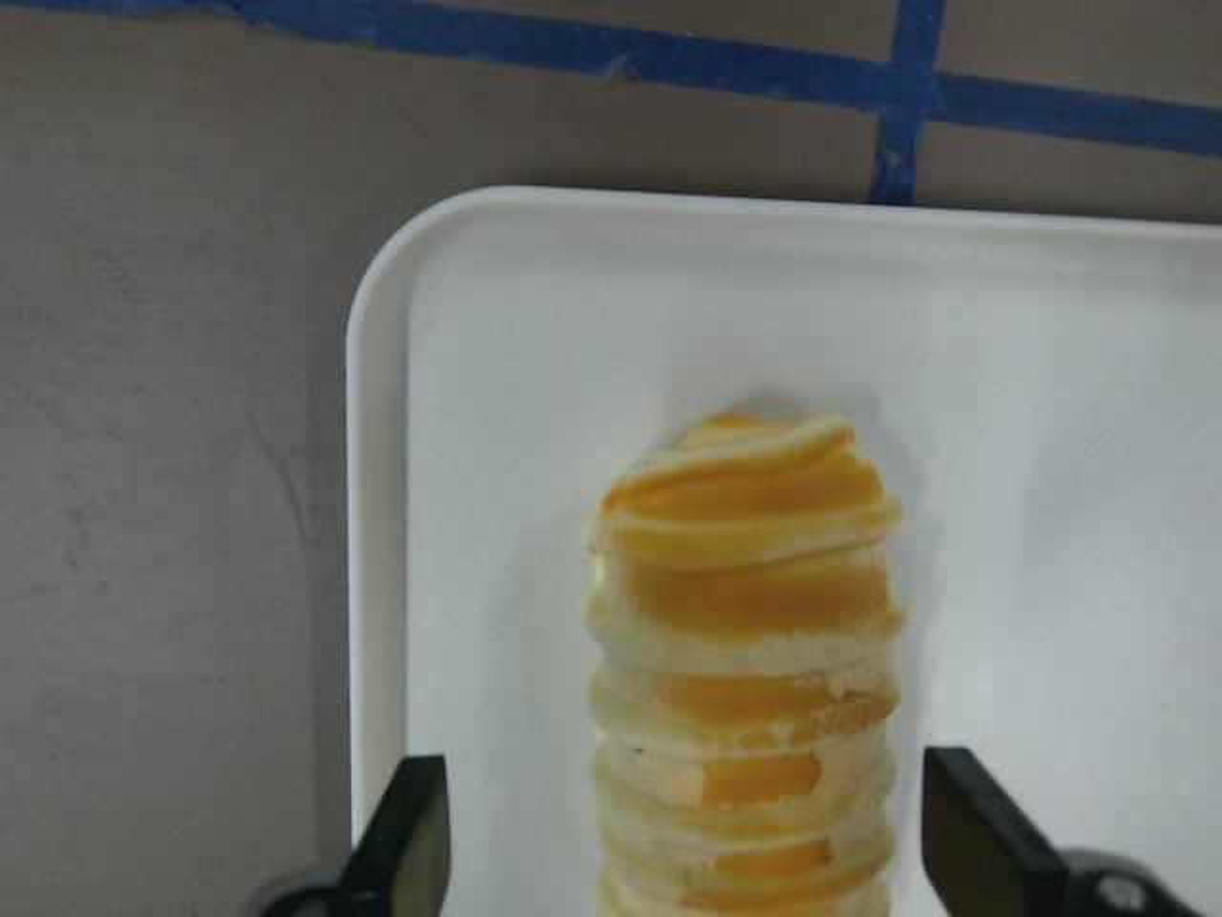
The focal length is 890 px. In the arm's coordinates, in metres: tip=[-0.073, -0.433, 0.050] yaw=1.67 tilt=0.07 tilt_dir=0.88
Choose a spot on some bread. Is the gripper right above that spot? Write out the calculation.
Bread: at (743, 629)
Spot straight below the gripper: (673, 749)
Offset right in the image ~ 0.013 m
Offset up in the image ~ 0.024 m
Image right, in the arm's axes = (cos(yaw), sin(yaw)) = (cos(1.67), sin(1.67)) = (-0.099, 0.995)
Image up, in the arm's axes = (-sin(yaw), cos(yaw)) = (-0.995, -0.099)
Move = offset right * image right + offset up * image up = 0.013 * (-0.099, 0.995) + 0.024 * (-0.995, -0.099) = (-0.025, 0.011) m
Target = tip + move = (-0.073, -0.433) + (-0.025, 0.011) = (-0.098, -0.422) m
Length of the move = sqrt((-0.025)**2 + 0.011**2) = 0.027 m
Lined up (within 0.02 m)? 0.027 >= 0.02, so no
